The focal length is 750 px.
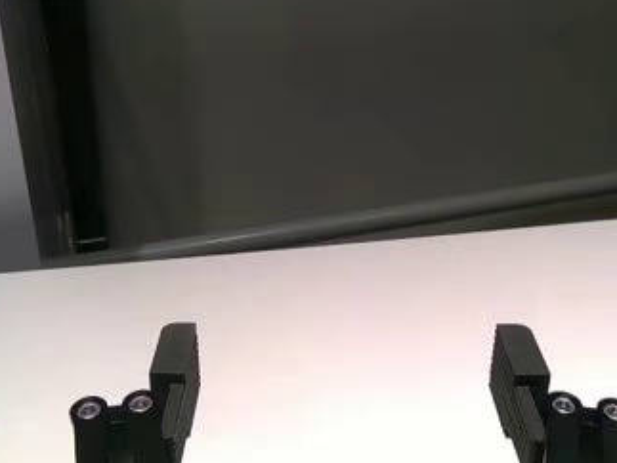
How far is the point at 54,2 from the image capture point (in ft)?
2.617

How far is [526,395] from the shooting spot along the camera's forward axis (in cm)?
15.8

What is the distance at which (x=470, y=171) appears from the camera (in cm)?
98.7

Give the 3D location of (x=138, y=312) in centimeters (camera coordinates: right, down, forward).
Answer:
(-9.0, 4.2, 40.2)

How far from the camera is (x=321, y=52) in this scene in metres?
0.860

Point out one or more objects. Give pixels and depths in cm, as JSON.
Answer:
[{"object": "short gap away", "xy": [350, 375], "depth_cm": 35.2}]

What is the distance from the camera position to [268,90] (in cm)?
86.4

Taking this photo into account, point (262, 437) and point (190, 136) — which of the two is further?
point (190, 136)

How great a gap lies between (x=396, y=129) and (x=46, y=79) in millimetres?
420

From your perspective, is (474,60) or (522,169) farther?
(522,169)

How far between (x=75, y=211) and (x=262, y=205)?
22.6 centimetres

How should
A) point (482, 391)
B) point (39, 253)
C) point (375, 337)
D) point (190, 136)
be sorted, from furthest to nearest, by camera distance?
point (190, 136) > point (39, 253) > point (375, 337) > point (482, 391)

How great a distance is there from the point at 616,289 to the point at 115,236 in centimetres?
65.8

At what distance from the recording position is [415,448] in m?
0.310

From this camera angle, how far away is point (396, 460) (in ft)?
0.997

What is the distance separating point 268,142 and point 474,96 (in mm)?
271

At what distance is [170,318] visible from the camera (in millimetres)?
396

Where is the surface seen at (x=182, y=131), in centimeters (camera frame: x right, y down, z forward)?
(-14.6, -11.7, 86.3)
